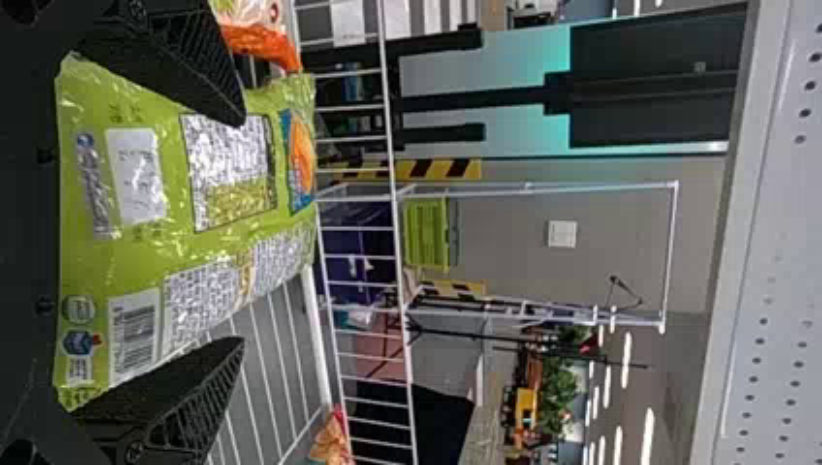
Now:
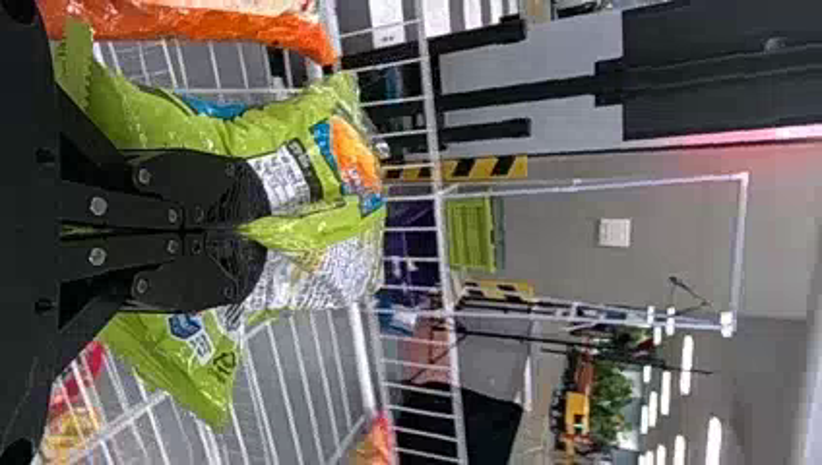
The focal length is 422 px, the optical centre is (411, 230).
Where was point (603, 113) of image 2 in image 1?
[552, 121]
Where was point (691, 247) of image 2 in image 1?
[630, 249]
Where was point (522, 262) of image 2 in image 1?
[476, 262]
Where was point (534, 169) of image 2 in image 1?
[487, 172]
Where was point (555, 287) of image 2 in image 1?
[506, 286]
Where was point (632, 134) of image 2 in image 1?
[578, 142]
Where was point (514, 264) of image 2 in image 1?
[467, 264]
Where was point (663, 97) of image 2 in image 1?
[606, 109]
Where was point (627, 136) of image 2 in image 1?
[573, 144]
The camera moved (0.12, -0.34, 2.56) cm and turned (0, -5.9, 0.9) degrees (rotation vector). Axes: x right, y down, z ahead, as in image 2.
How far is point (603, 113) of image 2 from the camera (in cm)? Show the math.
In image 1: (552, 121)
Lens distortion: small
With the camera's turn undone = (552, 121) rotated by (0, 5.9, -0.9) degrees = (600, 114)
Disparity in x = 600 − 603 = -3 px, too small to triangulate
Estimated depth ≈ 176.4 cm
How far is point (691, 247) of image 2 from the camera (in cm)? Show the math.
In image 1: (630, 249)
Lens distortion: small
With the camera's turn undone = (630, 249) rotated by (0, 5.9, -0.9) degrees = (689, 246)
Disparity in x = 689 − 691 = -2 px, too small to triangulate
Estimated depth ≈ 174.4 cm
